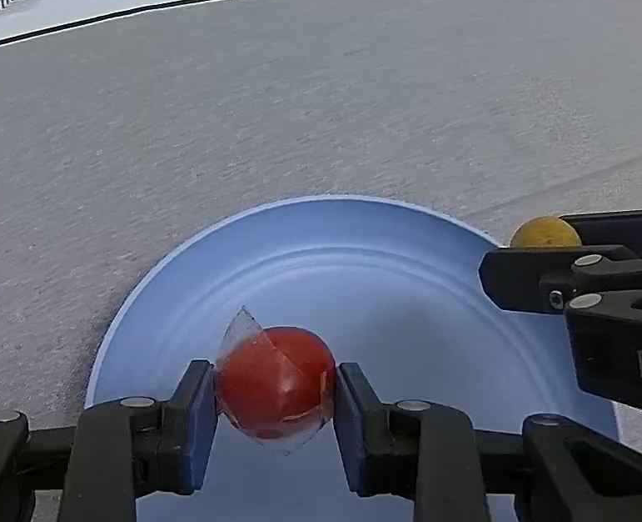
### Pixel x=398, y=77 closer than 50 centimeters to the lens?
yes

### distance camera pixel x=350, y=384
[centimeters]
13.2 centimeters

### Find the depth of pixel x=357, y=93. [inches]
13.4 inches

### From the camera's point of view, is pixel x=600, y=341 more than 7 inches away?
no

